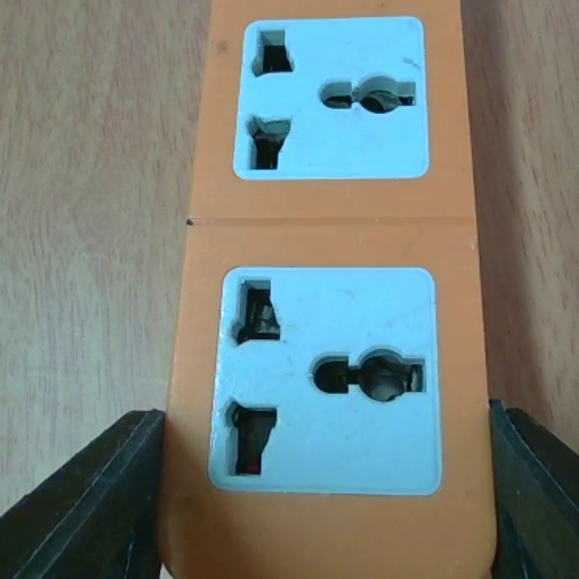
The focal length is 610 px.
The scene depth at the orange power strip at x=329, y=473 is 3.4 in.
